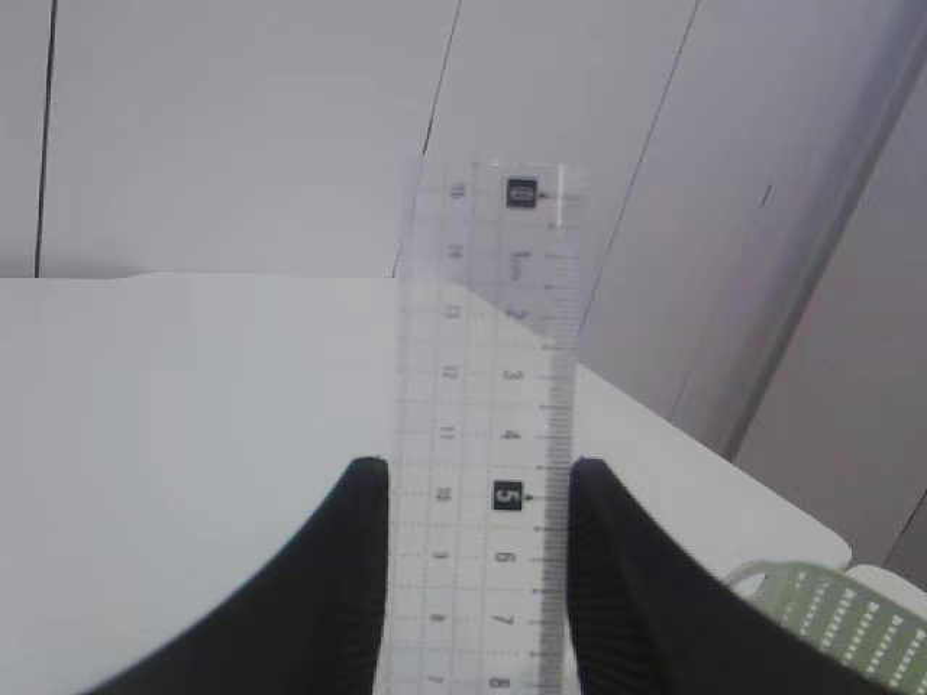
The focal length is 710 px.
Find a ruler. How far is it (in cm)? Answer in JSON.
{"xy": [485, 435], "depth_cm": 11.7}
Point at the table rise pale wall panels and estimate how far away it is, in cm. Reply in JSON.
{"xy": [217, 129], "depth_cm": 72.0}
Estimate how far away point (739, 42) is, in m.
1.10
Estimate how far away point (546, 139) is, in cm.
97.1
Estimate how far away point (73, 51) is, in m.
0.62
